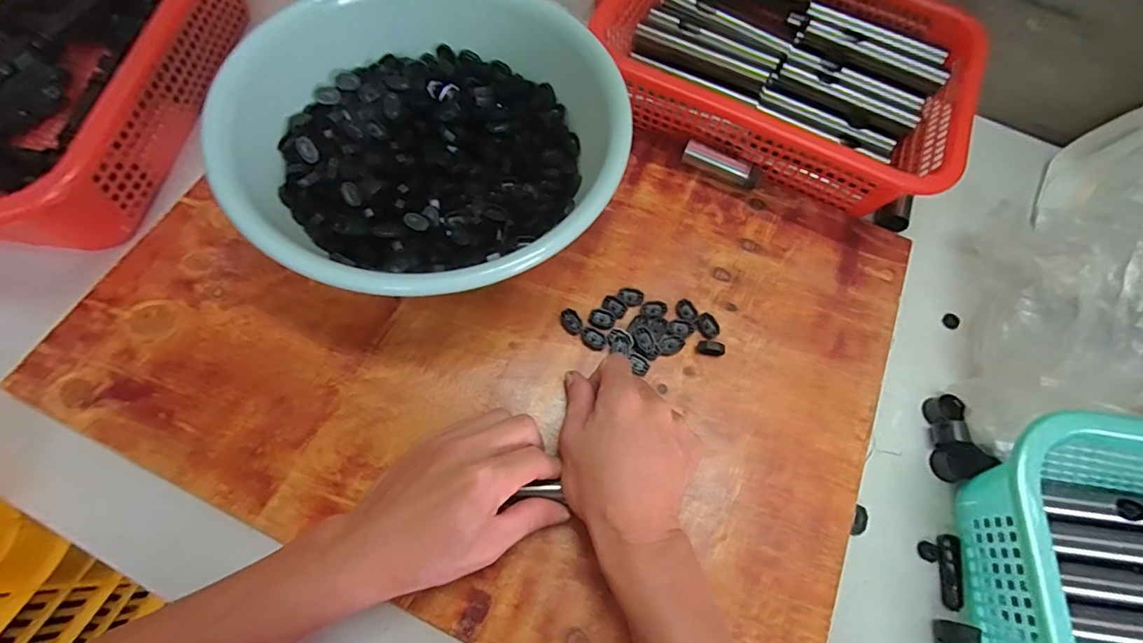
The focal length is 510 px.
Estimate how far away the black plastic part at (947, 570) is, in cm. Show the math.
Edge pixels: (943, 534), (950, 611)
True span ≈ 5.7 cm
Span in pixels = √((950 - 943)² + (611 - 534)²) = 77 px
Depth = focal length · true span / span in pixels = 510 · 5.7 / 77 = 37.8 cm
